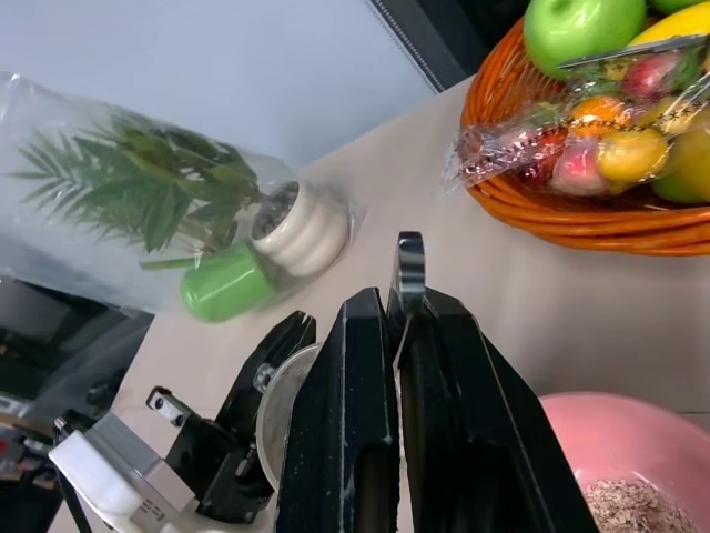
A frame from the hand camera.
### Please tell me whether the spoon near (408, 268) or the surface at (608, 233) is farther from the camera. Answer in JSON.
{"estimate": "surface at (608, 233)"}

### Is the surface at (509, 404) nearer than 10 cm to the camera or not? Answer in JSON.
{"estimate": true}

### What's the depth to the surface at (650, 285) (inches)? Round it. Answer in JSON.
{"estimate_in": 9}

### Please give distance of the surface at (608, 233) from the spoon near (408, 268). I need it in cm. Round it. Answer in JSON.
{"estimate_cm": 18}

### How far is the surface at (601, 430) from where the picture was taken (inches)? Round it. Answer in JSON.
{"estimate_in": 8}

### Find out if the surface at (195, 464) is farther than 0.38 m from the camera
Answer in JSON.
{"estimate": false}

